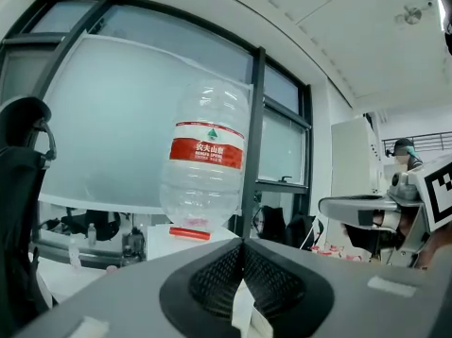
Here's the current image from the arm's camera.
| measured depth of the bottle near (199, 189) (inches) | 13 |
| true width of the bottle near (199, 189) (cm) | 19 |
